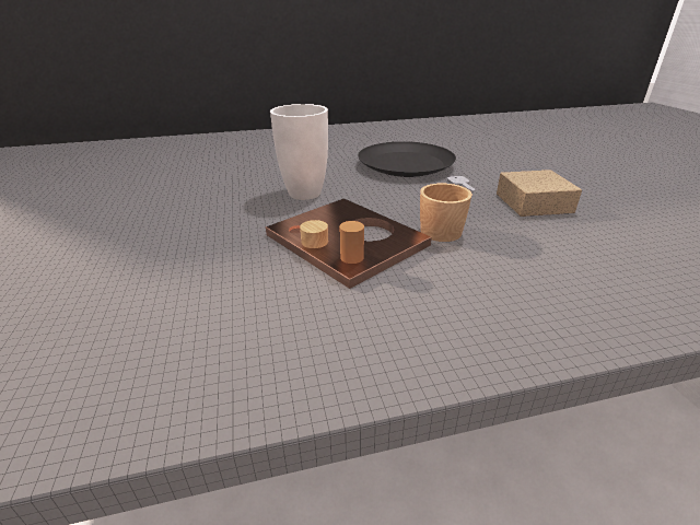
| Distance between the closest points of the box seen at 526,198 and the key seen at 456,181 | 26 mm |
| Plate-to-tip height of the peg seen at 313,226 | 16 mm |
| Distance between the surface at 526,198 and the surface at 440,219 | 120 mm |
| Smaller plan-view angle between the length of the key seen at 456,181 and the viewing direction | 16 deg |
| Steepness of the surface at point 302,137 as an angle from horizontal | 89 deg |
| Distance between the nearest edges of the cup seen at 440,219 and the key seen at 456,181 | 97 mm |
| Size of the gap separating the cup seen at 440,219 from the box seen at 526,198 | 77 mm |
